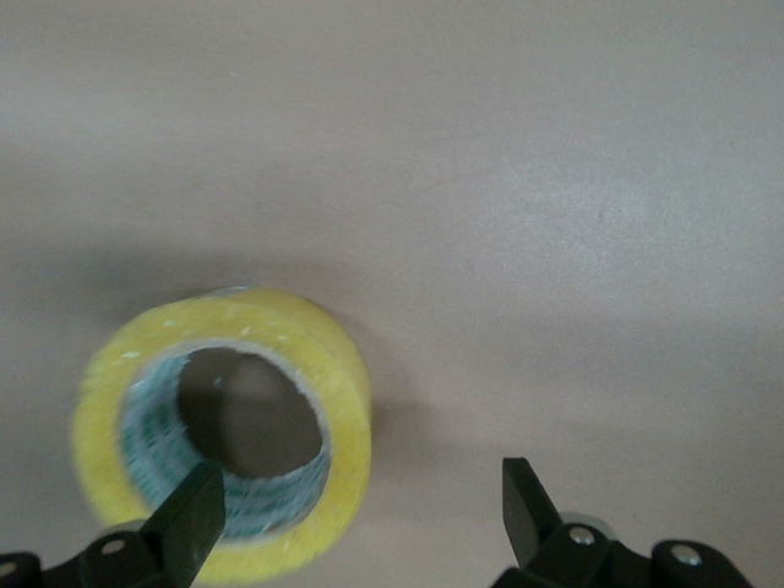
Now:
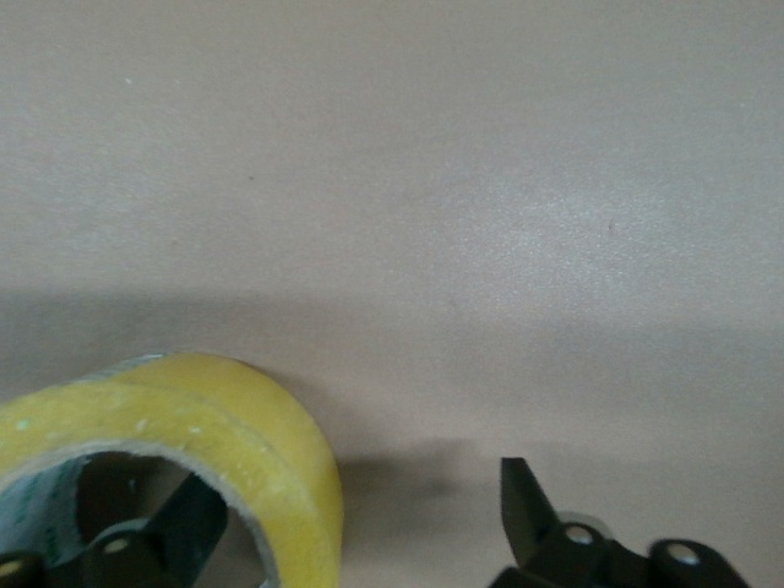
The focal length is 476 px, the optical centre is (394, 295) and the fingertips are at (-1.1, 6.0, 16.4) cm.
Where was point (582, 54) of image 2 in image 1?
[590, 71]
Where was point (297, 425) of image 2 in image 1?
[346, 345]
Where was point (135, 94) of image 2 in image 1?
[236, 84]
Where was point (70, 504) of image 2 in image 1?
[173, 391]
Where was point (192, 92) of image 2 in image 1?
[280, 84]
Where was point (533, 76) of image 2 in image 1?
[549, 88]
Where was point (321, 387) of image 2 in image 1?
[362, 322]
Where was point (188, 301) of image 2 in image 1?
[267, 249]
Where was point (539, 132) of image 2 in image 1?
[550, 135]
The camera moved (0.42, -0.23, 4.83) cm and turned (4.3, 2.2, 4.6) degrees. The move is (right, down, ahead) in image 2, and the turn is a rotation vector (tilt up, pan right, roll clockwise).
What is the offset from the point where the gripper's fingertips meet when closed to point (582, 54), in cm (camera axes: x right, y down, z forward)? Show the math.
Match in image 1: (590, 71)
Lens distortion: small
With the camera's turn undone = (590, 71) rotated by (-4.3, -2.2, -4.6) degrees = (547, 103)
Shift in y = 103 - 54 = 49 px
Pixels from centre = 103 - 295 = -192 px
Depth = (focal length × move down - pixels from centre × move ahead) / shift = (476 × (-0.23) - (-192) × 4.83) / 49 = (-109.48 - (-927.36)) / 49 = 817.88 / 49 = 16.7 cm
Right of the camera ≈ 6.7 cm
Down from the camera ≈ -8.6 cm
From the fingertips = (right, down, depth) - fingertips = (6.7, -8.6, 16.7) - (-1.1, 6.0, 16.4) = (7.8, -14.6, 0.3) cm
Would the fingertips close on that exact spot? no
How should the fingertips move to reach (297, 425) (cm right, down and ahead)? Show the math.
Match in image 1: (346, 345)
Lens distortion: small
With the camera's turn undone = (346, 345) rotated by (-4.3, -2.2, -4.6) degrees = (333, 386)
Shift in y = 386 - 425 = -39 px
Pixels from centre = 386 - 295 = 91 px
Depth = (focal length × move down - pixels from centre × move ahead) / shift = (476 × (-0.23) - 91 × 4.83) / (-39) = (-109.48 - 439.53) / (-39) = -549.01 / (-39) = 14.1 cm
Right of the camera = (x - centre x) × depth / focal length = (297 - 394) × 14.1 / 476 = -2.9 cm
Down from the camera = (y - centre y) × depth / focal length = (425 - 295) × 14.1 / 476 = 3.9 cm
From the fingertips = (right, down, depth) - fingertips = (-2.9, 3.9, 14.1) - (-1.1, 6.0, 16.4) = (-1.8, -2.1, -2.3) cm
Would the fingertips close on that exact spot? no
